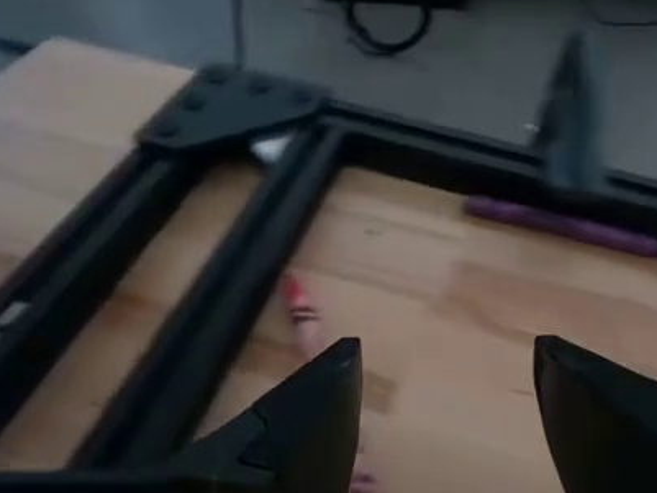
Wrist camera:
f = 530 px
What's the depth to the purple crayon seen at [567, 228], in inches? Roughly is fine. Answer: 8 in
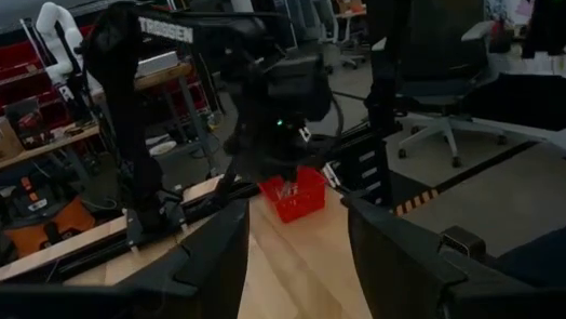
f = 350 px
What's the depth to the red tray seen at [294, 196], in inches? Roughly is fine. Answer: 26 in
